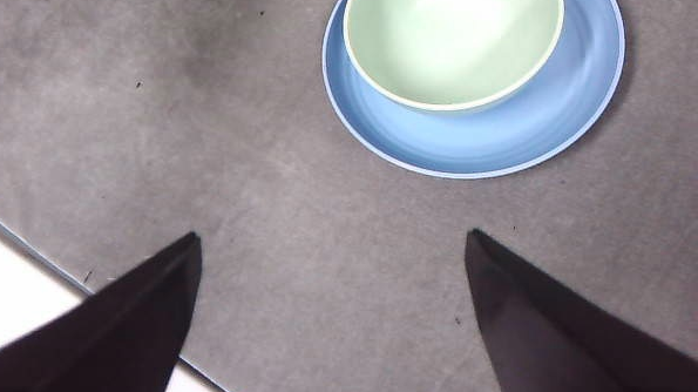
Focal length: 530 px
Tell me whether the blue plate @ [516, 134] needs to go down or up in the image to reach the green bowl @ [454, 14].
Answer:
up
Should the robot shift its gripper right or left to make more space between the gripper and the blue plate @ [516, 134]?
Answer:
left
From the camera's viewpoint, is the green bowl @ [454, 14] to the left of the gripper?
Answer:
no
